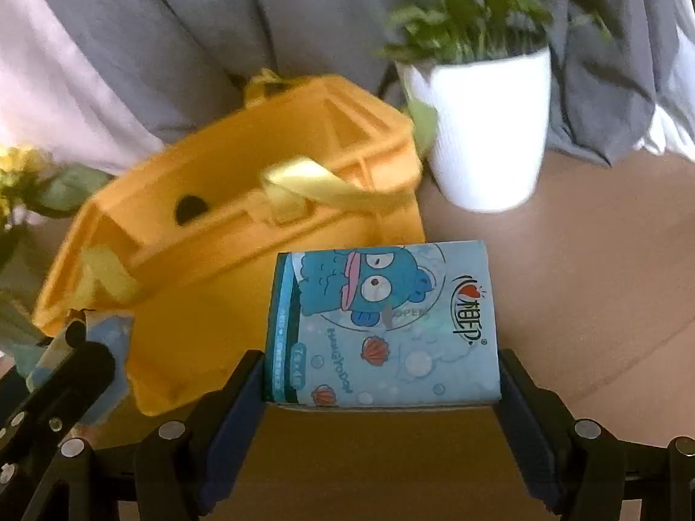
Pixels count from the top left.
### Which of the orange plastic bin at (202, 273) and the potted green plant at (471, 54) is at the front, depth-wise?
orange plastic bin

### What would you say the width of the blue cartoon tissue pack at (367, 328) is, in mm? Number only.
65

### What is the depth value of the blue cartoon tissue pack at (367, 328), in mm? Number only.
102

